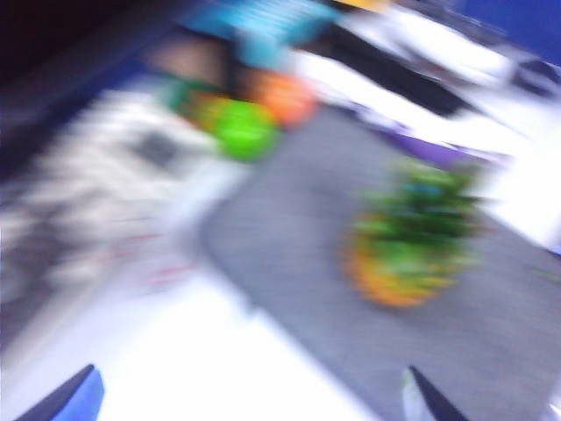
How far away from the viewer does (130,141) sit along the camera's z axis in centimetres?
51.2

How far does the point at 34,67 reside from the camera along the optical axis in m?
0.36

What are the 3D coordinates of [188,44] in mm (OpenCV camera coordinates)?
(-157, -265, 633)

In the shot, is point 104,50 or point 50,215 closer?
point 104,50

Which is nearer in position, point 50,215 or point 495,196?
point 50,215

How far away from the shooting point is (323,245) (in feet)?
1.53

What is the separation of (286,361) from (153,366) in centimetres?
14.1

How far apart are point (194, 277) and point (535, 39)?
64.8 cm

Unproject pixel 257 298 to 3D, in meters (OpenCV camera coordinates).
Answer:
(-0.034, 0.096, 0.437)

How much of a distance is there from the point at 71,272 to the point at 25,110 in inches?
6.92

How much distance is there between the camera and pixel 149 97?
608mm

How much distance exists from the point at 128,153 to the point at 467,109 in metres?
0.46

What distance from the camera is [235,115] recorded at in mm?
513

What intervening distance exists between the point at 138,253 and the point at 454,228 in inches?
13.60

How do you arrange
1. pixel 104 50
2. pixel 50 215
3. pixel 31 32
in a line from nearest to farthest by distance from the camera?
pixel 31 32 < pixel 104 50 < pixel 50 215

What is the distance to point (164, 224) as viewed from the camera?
0.50m

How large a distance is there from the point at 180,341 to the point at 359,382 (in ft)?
0.64

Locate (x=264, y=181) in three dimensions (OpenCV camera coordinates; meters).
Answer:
(-0.030, -0.038, 0.497)

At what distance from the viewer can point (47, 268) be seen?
0.44 meters

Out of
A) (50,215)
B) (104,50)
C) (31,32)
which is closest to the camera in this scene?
(31,32)

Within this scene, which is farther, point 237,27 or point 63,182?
point 237,27

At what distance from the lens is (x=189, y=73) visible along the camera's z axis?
0.60m

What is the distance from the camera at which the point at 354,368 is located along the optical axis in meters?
0.40
